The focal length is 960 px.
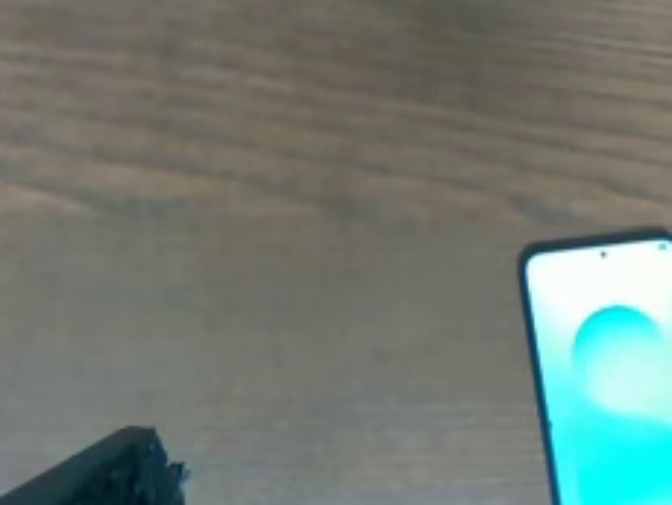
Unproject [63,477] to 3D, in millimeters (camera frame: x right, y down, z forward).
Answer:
(-22, 18, 89)

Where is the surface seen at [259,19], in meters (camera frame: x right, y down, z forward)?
(-0.032, -0.102, 0.427)

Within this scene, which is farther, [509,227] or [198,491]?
[509,227]

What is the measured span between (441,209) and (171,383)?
0.411 ft

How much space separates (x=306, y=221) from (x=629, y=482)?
171 millimetres

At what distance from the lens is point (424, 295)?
40.7 centimetres

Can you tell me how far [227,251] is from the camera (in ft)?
1.331

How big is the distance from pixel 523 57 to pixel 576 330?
5.07 inches

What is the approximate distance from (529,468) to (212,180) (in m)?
0.175

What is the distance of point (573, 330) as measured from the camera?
400mm

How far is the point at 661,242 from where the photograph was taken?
1.343 ft

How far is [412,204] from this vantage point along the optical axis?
0.414 m

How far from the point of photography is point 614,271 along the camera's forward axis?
0.405 meters

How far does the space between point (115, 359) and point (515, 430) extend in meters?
0.157

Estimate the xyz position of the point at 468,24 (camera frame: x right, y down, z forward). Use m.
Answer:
(0.060, -0.104, 0.433)

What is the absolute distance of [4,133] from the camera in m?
0.410

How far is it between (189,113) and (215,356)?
100 millimetres

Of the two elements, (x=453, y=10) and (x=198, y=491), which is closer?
(x=198, y=491)

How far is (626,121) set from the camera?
429 mm

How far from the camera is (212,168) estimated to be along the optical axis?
0.412m

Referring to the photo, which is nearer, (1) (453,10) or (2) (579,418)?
(2) (579,418)
